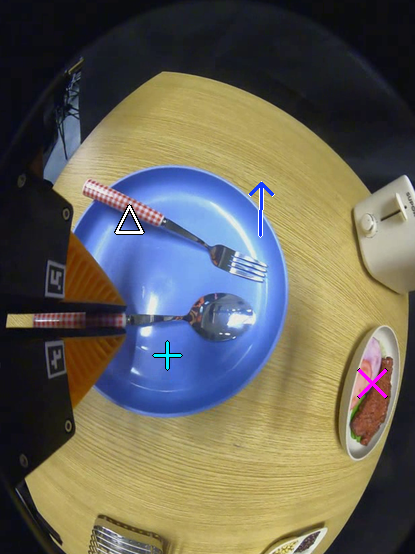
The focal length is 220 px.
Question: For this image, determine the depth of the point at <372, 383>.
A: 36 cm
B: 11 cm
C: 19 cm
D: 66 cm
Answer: C

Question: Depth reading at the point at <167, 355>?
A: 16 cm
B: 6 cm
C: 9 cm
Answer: A

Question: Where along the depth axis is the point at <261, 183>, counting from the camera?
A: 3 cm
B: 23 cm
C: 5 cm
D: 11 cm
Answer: B

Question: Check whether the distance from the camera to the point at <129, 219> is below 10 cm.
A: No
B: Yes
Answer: A

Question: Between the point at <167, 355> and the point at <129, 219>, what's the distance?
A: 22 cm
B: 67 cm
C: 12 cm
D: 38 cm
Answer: C

